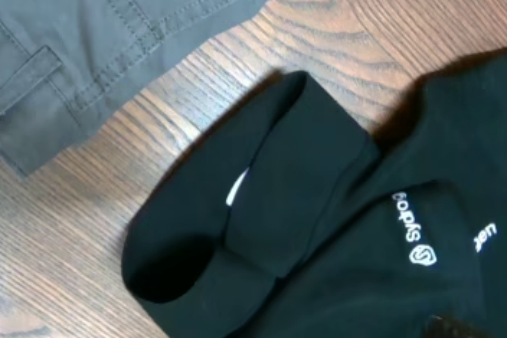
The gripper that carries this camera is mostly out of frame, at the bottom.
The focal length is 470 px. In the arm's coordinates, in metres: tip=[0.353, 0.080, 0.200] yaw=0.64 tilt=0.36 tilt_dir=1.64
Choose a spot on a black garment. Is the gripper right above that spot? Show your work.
Black garment: pixel (461, 226)
Spot straight below the gripper: (133, 168)
Gap right in the image ≈ 0.223 m
Gap up in the image ≈ -0.042 m
Image right, in the arm's axes = (cos(yaw), sin(yaw)) = (cos(0.64), sin(0.64)) = (0.802, 0.597)
Image up, in the arm's axes = (-sin(yaw), cos(yaw)) = (-0.597, 0.802)
Move = gap right × image right + gap up × image up = 0.223 × (0.802, 0.597) + (-0.042) × (-0.597, 0.802) = (0.204, 0.099) m
Target = tip + move = (0.353, 0.080) + (0.204, 0.099) = (0.557, 0.179) m
Distance to move = √(0.204² + 0.099²) = 0.227 m
Lined up (within 0.02 m)? 0.227 ≥ 0.02, so no
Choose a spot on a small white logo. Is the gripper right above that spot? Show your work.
Small white logo: pixel (422, 256)
Spot straight below the gripper: (133, 168)
Gap right in the image ≈ 0.189 m
Gap up in the image ≈ -0.058 m
Image right, in the arm's axes = (cos(yaw), sin(yaw)) = (cos(0.64), sin(0.64)) = (0.802, 0.597)
Image up, in the arm's axes = (-sin(yaw), cos(yaw)) = (-0.597, 0.802)
Move = gap right × image right + gap up × image up = 0.189 × (0.802, 0.597) + (-0.058) × (-0.597, 0.802) = (0.186, 0.066) m
Target = tip + move = (0.353, 0.080) + (0.186, 0.066) = (0.539, 0.146) m
Distance to move = √(0.186² + 0.066²) = 0.197 m
Lined up (within 0.02 m)? 0.197 ≥ 0.02, so no
